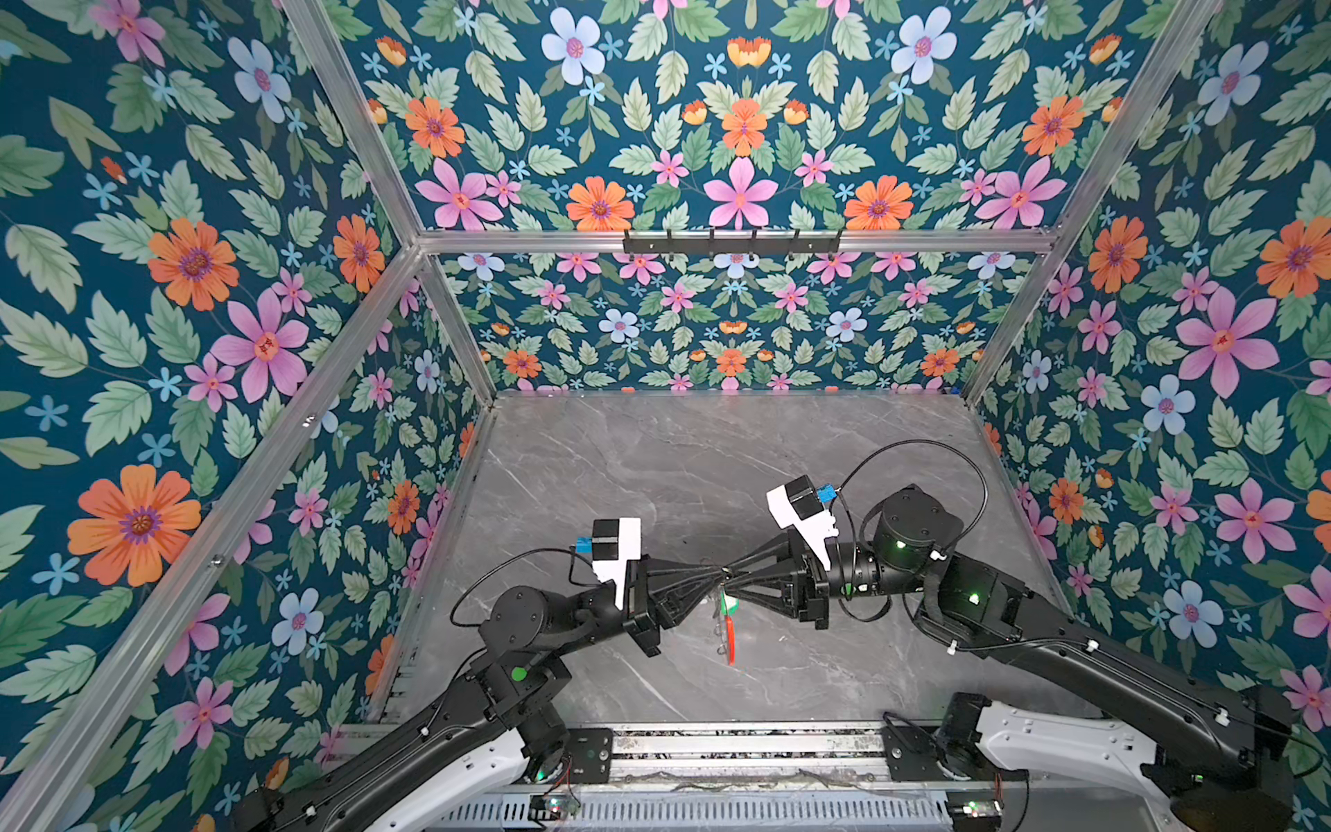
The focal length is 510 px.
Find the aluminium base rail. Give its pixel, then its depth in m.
(685, 757), 0.769 m
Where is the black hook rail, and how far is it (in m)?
(796, 246), 0.932 m
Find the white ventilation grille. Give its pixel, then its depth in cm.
(855, 811), 71.6 cm
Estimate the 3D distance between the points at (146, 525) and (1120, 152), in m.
1.389
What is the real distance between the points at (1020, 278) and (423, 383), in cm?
122.5
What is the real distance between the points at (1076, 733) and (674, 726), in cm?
52.1
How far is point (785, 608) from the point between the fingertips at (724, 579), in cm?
6.9
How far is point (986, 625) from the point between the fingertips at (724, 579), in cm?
24.9
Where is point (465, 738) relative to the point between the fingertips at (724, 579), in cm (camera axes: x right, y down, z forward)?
-25.1, 13.7, -5.5
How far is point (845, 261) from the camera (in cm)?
100.8
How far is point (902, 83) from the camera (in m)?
0.765
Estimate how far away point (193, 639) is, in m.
0.566
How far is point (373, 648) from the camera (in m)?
0.871
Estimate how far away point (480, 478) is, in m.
1.091
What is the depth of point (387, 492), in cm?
90.8
